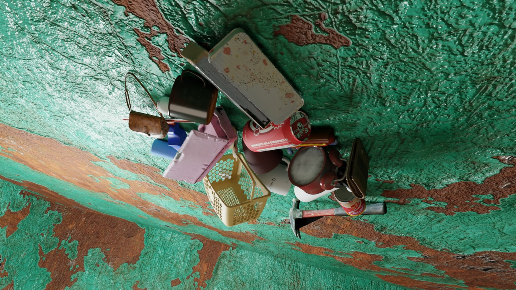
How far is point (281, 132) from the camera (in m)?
0.742
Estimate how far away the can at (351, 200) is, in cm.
106.4
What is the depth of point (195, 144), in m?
0.804
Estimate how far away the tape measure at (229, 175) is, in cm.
122.4
